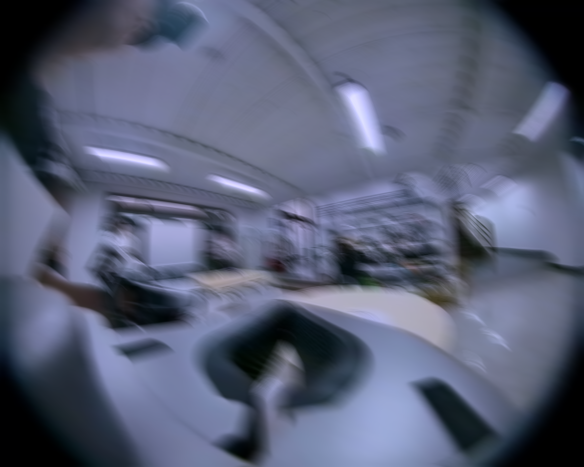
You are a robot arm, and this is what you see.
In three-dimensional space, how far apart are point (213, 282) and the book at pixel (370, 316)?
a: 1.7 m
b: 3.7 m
a
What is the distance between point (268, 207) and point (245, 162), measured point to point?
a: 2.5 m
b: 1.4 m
a
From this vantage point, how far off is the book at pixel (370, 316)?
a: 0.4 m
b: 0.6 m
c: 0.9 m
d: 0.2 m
b
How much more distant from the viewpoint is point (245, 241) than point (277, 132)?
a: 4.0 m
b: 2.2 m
b
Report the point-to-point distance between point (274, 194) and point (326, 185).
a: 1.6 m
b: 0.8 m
a
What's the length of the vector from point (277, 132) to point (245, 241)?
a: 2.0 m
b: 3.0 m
b
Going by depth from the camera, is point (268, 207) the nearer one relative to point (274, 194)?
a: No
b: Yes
a
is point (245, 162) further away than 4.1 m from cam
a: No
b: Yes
a
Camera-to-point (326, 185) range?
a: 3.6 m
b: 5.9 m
a
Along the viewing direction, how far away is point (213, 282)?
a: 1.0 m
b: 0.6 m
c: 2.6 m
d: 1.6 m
d
